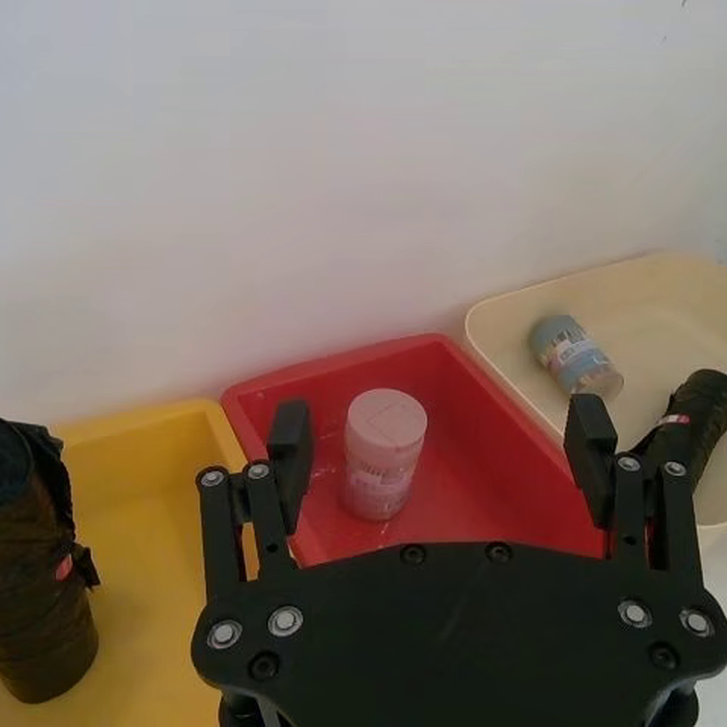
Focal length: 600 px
> Is it the blue-lidded jar seen at <561, 341> or the pink-lidded jar seen at <385, 417> that's closer to the camera?
the pink-lidded jar
> How about the pink-lidded jar seen at <385, 417>, does it exceed 2 centimetres across?
yes
